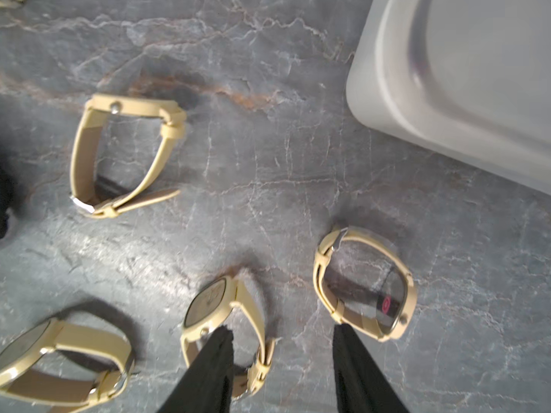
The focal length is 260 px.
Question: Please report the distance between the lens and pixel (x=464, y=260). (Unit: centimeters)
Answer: 17 cm

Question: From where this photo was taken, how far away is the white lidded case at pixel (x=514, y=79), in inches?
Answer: 3 in

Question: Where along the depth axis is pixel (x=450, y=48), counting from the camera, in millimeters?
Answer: 72 mm

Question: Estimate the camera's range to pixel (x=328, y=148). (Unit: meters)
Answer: 0.15 m

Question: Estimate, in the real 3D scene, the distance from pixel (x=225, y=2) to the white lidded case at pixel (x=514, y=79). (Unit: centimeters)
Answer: 13 cm

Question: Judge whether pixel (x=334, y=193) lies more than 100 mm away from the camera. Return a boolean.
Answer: true

